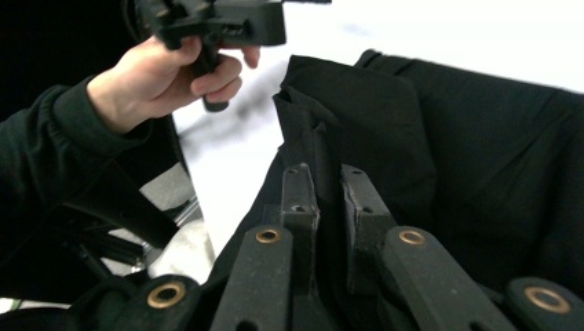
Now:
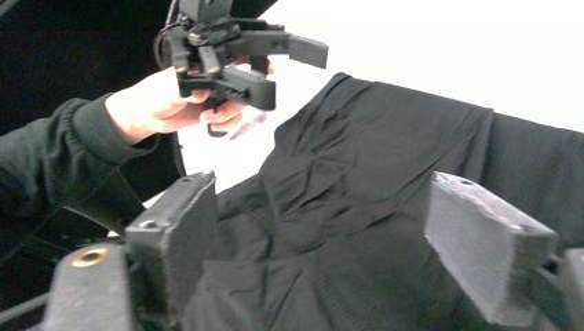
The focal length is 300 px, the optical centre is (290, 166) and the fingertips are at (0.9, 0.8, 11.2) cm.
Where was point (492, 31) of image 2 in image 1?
out of view
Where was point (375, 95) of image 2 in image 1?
[420, 74]
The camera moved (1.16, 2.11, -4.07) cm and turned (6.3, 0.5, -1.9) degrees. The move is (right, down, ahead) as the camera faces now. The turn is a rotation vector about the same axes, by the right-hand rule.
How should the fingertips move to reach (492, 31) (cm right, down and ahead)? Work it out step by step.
Same point in image 1: out of view, so can't triangulate
Depth ≈ 21.8 cm
Right of the camera ≈ 14.8 cm
Down from the camera ≈ -10.0 cm
Offset = (right, down, depth) − fingertips = (14.8, -10.0, 21.8) − (0.9, 0.8, 11.2) = (13.9, -10.8, 10.6) cm
Between the fingers? no
